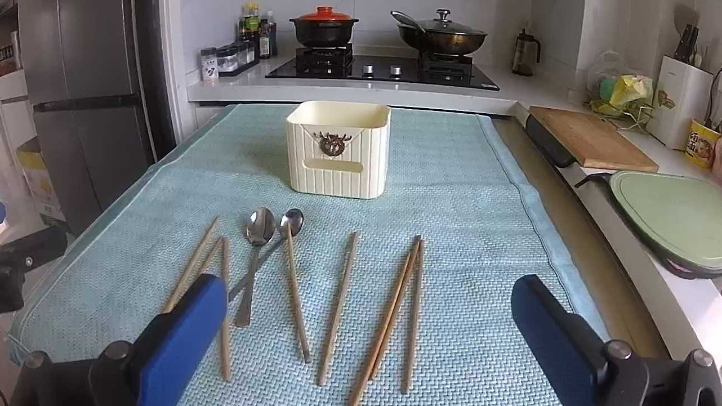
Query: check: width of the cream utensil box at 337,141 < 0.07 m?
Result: no
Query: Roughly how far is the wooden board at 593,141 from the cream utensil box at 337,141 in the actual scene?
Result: 54.5 cm
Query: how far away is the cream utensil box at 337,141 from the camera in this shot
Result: 52.6 cm
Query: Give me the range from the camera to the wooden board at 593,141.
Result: 63.3 cm
